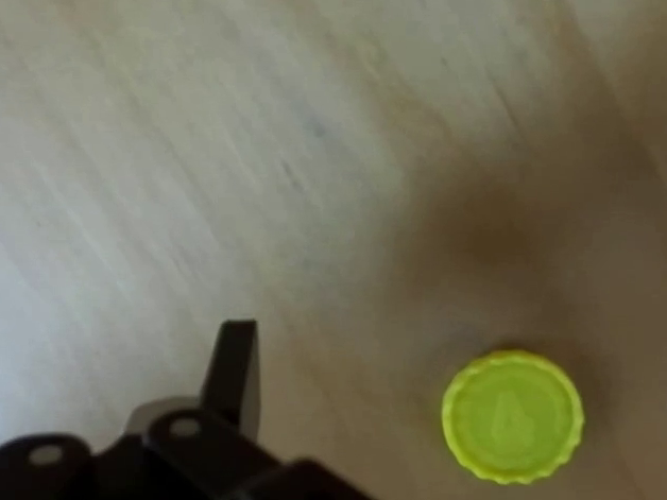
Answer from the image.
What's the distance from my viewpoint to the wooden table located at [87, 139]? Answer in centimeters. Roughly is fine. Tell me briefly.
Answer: It's roughly 18 cm from the lens.
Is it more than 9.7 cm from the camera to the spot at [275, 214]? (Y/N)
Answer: Y
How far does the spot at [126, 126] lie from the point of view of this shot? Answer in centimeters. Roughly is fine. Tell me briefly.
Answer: Maybe 18 cm.
